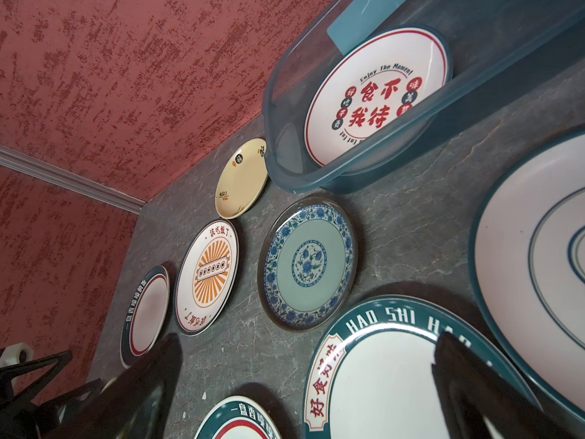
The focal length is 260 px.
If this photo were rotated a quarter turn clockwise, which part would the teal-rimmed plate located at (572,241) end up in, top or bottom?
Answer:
Bottom.
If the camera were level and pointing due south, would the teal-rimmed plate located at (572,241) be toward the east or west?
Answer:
West.
